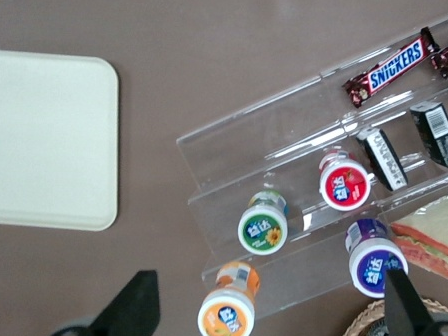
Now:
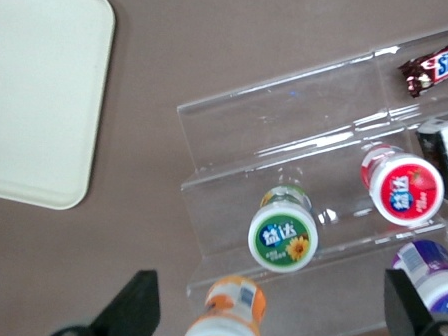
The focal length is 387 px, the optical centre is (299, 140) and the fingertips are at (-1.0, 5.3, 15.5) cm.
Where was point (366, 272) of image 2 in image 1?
[328, 247]
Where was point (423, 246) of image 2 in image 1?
[363, 223]
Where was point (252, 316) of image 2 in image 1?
[247, 287]
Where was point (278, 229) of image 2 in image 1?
[257, 225]
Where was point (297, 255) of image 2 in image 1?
[274, 241]
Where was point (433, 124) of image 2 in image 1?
[366, 131]
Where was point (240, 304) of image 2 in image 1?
[238, 280]
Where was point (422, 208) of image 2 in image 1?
[357, 197]
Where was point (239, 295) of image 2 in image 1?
[237, 274]
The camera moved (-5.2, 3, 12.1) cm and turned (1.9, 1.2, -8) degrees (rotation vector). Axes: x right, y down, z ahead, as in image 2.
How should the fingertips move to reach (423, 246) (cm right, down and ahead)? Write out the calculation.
Same point in image 1: (363, 223)
Lens distortion: small
Without the rotation = (363, 223) rotated by (-1.9, -1.2, 8) degrees = (342, 244)
Parallax in x = 342 − 423 = -81 px
Pixels from centre = 342 − 299 = 43 px
Depth = (focal length × move right − pixels from centre × move ahead) / parallax = (387 × (-5.2) − 43 × 12.1) / (-81) = (-2012.4 − 520.3) / (-81) = -2532.7 / (-81) = 31.3 cm
Right of the camera = (x − centre x) × depth / focal length = (423 − 299) × 31.3 / 387 = 10.0 cm
Down from the camera = (y − centre y) × depth / focal length = (246 − 140) × 31.3 / 387 = 8.6 cm
From the fingertips = (right, down, depth) − fingertips = (10.0, 8.6, 31.3) − (-1.0, 5.3, 15.5) = (11.0, 3.3, 15.8) cm
Between the fingers? no
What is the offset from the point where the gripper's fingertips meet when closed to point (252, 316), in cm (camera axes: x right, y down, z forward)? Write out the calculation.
Same point in image 1: (247, 287)
Lens distortion: small
Without the rotation = (247, 287) rotated by (-1.9, -1.2, 8) degrees = (217, 293)
Parallax in x = 217 − 252 = -35 px
Pixels from centre = 217 − 299 = -82 px
Depth = (focal length × move right − pixels from centre × move ahead) / parallax = (387 × (-5.2) − (-82) × 12.1) / (-35) = (-2012.4 − (-992.2)) / (-35) = -1020.2 / (-35) = 29.1 cm
Right of the camera ≈ -3.6 cm
Down from the camera ≈ 13.4 cm
From the fingertips = (right, down, depth) − fingertips = (-3.6, 13.4, 29.1) − (-1.0, 5.3, 15.5) = (-2.6, 8.1, 13.6) cm
Between the fingers? no
